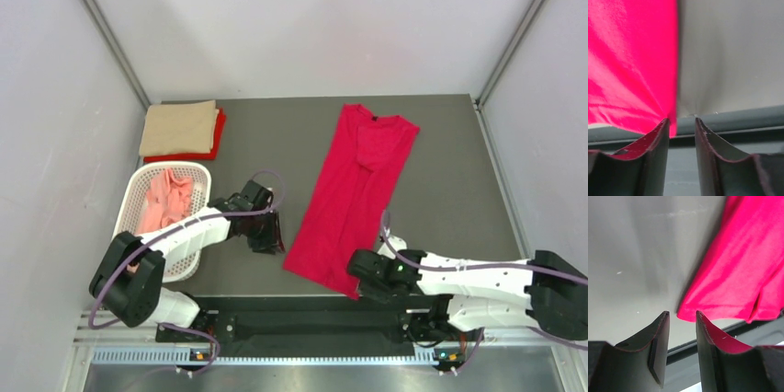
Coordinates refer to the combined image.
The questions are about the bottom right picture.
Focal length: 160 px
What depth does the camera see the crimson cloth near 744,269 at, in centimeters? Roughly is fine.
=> 19cm, roughly.
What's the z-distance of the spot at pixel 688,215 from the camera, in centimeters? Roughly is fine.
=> About 13cm.
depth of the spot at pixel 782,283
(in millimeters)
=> Its depth is about 246mm.
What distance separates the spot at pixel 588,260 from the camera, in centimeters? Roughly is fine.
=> It's 12cm away.
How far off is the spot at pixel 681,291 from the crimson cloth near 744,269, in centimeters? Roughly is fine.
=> Around 8cm, point to point.
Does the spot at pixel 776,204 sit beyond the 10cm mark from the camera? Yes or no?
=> yes
